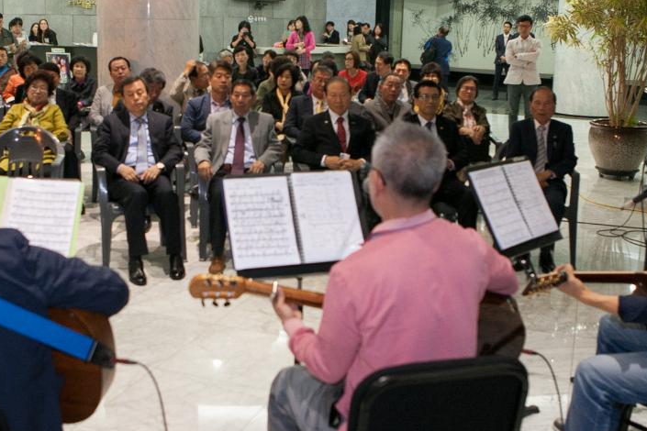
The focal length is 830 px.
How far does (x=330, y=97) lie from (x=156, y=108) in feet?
5.93

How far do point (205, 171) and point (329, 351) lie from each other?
3687 mm

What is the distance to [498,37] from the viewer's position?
17.7 meters

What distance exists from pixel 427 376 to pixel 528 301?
353cm

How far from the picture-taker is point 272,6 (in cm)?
1828

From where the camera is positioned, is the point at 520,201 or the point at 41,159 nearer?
the point at 520,201

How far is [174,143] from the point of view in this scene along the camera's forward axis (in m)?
5.82

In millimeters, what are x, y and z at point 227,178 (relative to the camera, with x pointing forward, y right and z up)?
(3132, -365, 141)

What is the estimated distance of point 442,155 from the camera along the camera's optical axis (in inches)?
86.2

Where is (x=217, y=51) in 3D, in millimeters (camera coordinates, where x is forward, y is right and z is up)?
(17314, -2225, 3455)

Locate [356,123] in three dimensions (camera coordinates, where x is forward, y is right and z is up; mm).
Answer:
(5969, 236, 665)

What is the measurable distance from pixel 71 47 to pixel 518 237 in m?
13.5

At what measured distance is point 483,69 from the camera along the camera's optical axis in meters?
20.8

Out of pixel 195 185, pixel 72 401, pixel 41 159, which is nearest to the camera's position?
pixel 72 401

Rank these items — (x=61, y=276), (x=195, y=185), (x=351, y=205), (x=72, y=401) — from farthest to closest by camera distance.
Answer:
(x=195, y=185), (x=351, y=205), (x=72, y=401), (x=61, y=276)

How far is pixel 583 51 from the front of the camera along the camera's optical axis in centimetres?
1400

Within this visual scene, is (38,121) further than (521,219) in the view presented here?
Yes

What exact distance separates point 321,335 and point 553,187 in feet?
13.3

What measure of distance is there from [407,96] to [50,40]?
10.1 m

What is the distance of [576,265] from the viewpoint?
6026 mm

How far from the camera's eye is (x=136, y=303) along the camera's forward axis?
4949 mm

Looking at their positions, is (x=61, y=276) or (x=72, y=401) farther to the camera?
(x=72, y=401)

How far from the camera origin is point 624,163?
9026 mm
